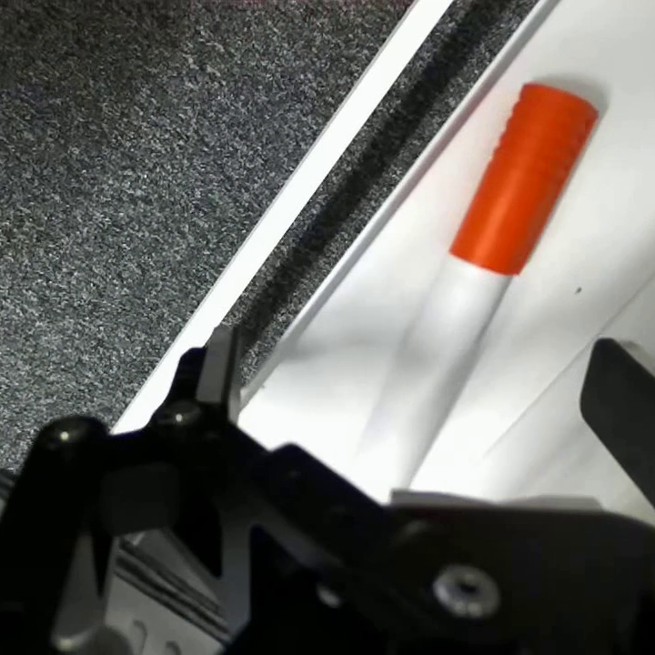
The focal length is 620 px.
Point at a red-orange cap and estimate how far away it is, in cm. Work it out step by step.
Pixel: (553, 115)
Endpoints: (489, 163), (558, 195)
Apparent size = √((558 - 489)² + (195 - 163)²) = 76 px
Real size ≈ 1.8 cm
Distance from the camera = focal length · real size / apparent size = 620 · 1.8 / 76 = 14.7 cm
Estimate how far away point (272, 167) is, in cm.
81.2
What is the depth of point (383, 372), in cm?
17.7
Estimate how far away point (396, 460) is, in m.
0.189
